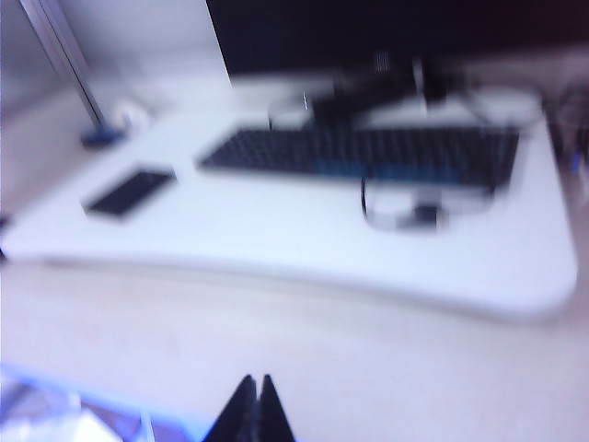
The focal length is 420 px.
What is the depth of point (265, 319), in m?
0.458
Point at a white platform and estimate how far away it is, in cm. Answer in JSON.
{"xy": [277, 226], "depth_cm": 49.5}
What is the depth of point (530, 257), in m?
0.376
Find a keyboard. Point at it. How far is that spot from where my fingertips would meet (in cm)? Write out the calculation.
Where the fingertips would meet: at (260, 382), depth ≈ 9.6 cm
Keyboard: at (475, 157), depth ≈ 49.0 cm
Ahead = object depth − fingertip depth = 49.0 − 9.6 = 39.4 cm
Right of the fingertips ≈ 21.4 cm
Down from the fingertips ≈ -11.0 cm
Distance = √(ahead² + right² + down²) = √(39.4² + 21.4² + (-11.0)²) = 46.2 cm
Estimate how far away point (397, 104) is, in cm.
69.3
